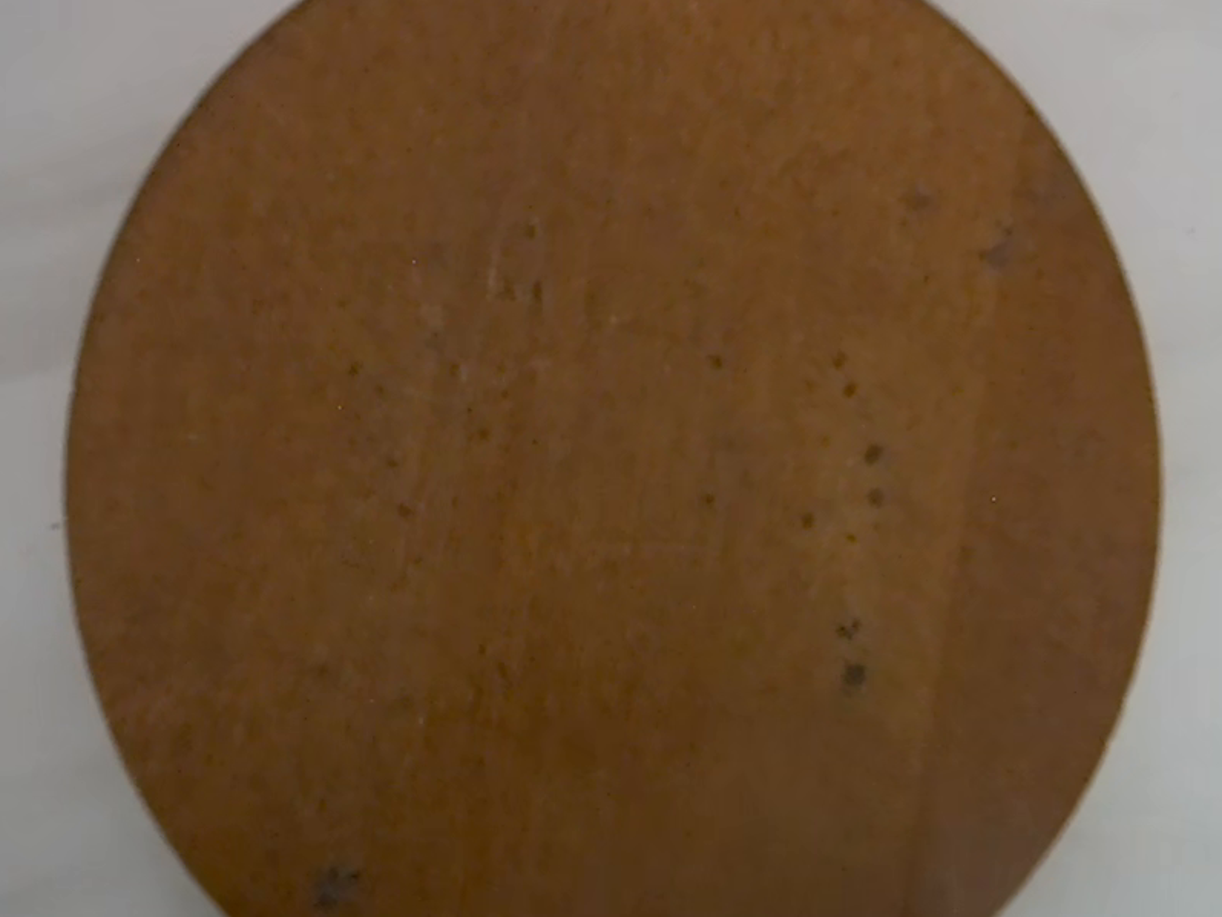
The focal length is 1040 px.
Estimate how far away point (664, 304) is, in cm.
9.9
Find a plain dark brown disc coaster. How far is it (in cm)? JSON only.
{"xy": [618, 399], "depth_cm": 9.9}
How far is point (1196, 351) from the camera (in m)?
0.115
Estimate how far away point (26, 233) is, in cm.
10.6
